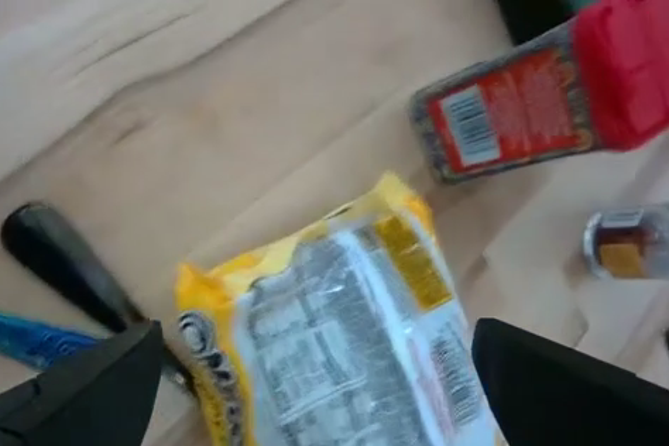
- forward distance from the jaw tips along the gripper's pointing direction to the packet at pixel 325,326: 0.033 meters.
